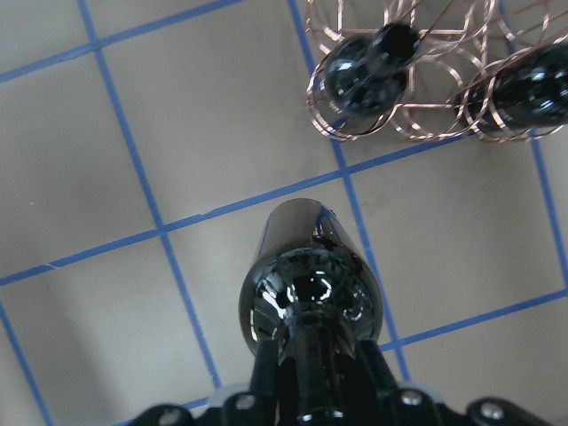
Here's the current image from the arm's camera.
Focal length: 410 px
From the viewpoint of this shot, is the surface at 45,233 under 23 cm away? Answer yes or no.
no
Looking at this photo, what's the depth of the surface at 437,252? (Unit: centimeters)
The estimated depth of the surface at 437,252 from the camera is 52.7 cm.
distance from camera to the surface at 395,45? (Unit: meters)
In this image, the depth of the surface at 395,45 is roughly 0.252 m.
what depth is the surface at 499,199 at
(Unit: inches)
The surface at 499,199 is at a depth of 20.4 in.
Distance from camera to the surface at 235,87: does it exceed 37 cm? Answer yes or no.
yes
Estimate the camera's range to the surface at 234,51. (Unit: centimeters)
The distance from the camera to the surface at 234,51 is 49.5 cm.
